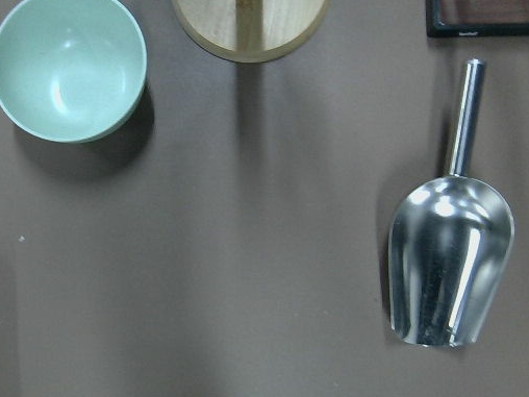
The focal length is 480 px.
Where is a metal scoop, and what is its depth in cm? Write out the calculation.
Position in the image: (453, 226)
Opposite edges: (415, 190), (513, 227)
Size in pixels = sqrt((513 - 415)^2 + (227 - 190)^2) = 105 px
Real size: about 8.3 cm
Distance = focal length * real size / size in pixels = 480 * 8.3 / 105 = 37.9 cm
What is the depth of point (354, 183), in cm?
43.8
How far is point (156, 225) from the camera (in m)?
0.447
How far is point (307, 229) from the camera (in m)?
0.438
